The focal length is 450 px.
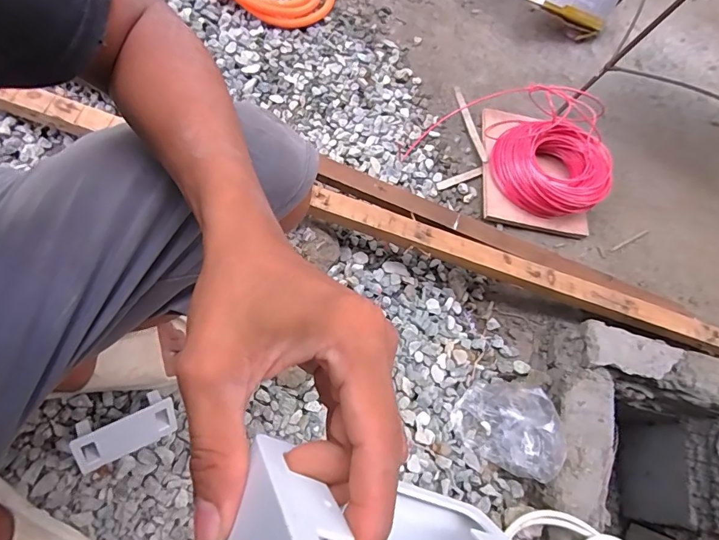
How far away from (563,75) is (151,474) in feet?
4.16

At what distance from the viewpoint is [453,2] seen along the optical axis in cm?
125.6

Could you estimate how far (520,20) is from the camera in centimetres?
123.9

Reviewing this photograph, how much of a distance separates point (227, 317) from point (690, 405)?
953mm

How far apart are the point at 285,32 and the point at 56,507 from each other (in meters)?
1.04

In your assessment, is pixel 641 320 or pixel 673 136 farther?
pixel 673 136

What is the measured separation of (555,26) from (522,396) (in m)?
1.00

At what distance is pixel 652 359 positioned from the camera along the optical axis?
0.82 metres

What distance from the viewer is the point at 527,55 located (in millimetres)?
1201

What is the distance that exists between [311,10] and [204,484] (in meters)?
1.21

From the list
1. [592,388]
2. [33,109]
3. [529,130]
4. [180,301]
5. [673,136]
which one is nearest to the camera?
[180,301]

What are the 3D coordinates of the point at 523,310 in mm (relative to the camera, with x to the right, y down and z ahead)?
(327, 80, 921)

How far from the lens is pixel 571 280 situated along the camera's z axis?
0.83 metres

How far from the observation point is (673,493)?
95.9cm

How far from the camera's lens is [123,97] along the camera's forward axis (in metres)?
0.28

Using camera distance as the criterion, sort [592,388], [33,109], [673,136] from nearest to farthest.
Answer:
[33,109] → [592,388] → [673,136]

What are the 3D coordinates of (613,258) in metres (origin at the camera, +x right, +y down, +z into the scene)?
(0.543, -0.026, 0.991)

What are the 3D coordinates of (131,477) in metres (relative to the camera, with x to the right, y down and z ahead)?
(-0.300, 0.272, 0.579)

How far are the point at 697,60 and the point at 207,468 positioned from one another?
61.76 inches

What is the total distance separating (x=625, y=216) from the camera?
1.02 metres

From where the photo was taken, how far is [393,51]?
1139 millimetres

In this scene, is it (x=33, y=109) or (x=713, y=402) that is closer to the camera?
(x=33, y=109)
